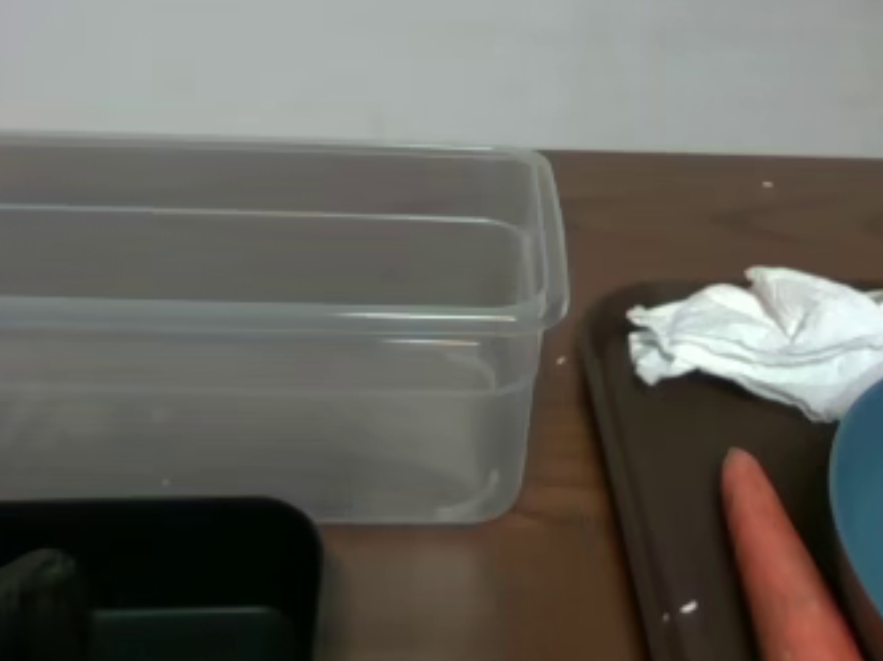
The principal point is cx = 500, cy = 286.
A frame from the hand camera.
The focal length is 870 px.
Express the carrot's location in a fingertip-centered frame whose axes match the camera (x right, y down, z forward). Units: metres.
(0.093, 0.064, 0.158)

